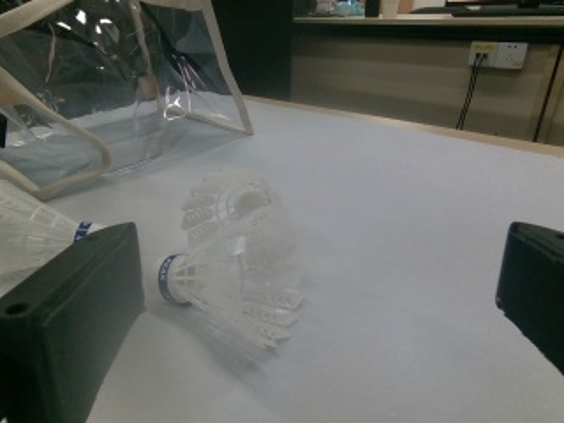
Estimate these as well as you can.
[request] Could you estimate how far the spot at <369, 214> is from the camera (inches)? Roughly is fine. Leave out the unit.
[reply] 11
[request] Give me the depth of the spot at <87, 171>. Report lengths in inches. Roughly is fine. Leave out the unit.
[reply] 14
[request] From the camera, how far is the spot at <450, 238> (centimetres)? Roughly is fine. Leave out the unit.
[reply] 25
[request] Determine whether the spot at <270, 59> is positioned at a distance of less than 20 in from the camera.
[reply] No
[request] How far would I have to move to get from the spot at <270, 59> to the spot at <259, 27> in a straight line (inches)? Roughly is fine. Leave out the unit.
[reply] 4
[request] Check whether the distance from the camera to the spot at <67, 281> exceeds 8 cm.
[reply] No
